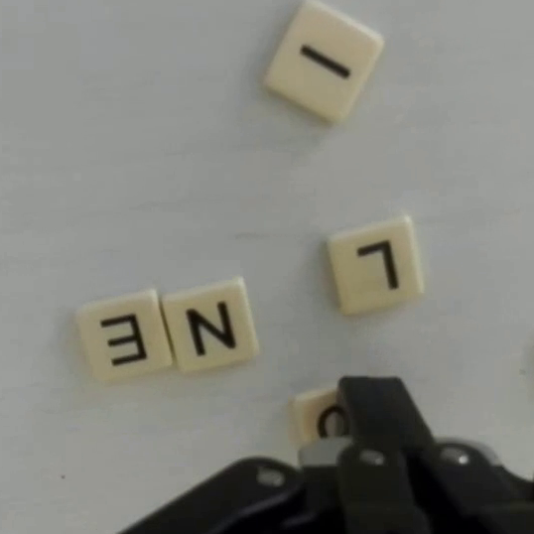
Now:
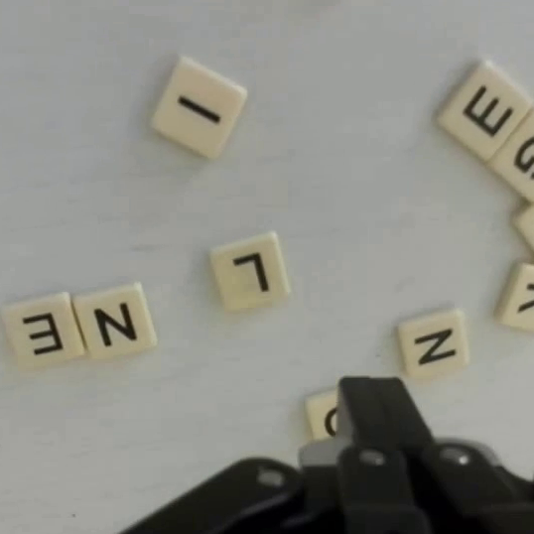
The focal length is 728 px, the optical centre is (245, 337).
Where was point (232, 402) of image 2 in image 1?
hidden
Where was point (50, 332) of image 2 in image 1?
[132, 337]
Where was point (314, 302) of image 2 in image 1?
[452, 304]
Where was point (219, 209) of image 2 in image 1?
[343, 188]
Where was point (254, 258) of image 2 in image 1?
[383, 247]
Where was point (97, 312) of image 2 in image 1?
[190, 313]
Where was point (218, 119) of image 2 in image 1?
[348, 74]
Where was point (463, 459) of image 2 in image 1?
on the gripper
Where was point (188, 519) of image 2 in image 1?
on the gripper
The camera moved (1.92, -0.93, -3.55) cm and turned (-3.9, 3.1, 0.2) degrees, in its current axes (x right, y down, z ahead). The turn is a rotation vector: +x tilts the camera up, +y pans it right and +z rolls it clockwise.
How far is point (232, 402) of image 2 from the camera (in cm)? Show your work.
Match in image 1: hidden, so can't triangulate
Depth by eye ≈ 21.5 cm
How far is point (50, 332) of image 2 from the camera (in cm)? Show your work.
Match in image 1: (132, 337)
Lens distortion: small
Without the rotation = (132, 337) rotated by (3.9, -3.1, -0.2) degrees = (91, 288)
Shift in y = 288 - 332 = -44 px
Pixels from centre = 288 - 337 = -49 px
Depth = (focal length × move down - pixels from centre × move ahead) / shift = (728 × (-0.93) - (-49) × (-3.55)) / (-44) = (-677.04 - 173.95) / (-44) = -850.99 / (-44) = 19.3 cm
